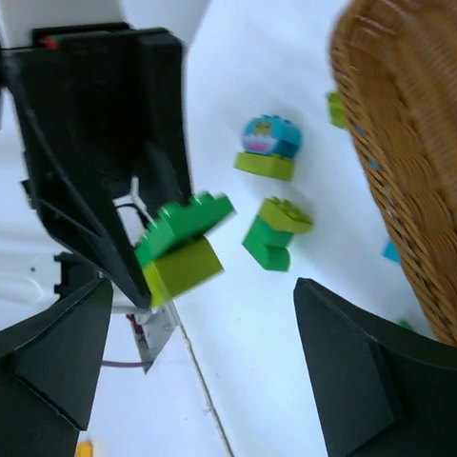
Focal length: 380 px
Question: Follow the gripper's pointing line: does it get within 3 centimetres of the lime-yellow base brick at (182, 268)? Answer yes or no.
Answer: yes

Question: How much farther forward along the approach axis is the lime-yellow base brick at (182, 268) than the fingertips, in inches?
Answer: About 0.7 inches, forward only.

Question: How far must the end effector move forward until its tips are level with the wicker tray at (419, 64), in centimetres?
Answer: 20.5 centimetres ahead.

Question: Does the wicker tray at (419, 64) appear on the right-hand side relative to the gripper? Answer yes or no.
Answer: yes

